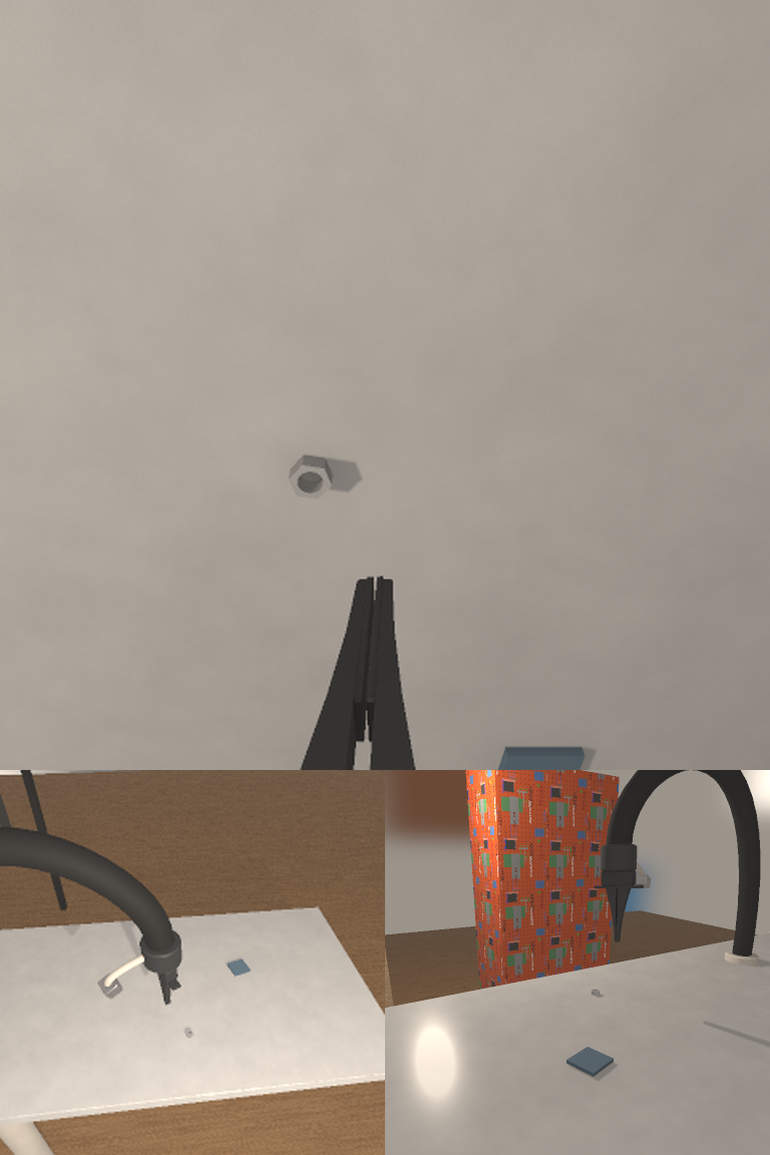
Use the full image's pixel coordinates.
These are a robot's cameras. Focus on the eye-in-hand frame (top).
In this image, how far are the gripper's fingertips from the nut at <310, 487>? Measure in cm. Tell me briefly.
The distance from the fingertips to the nut at <310, 487> is 12.1 centimeters.
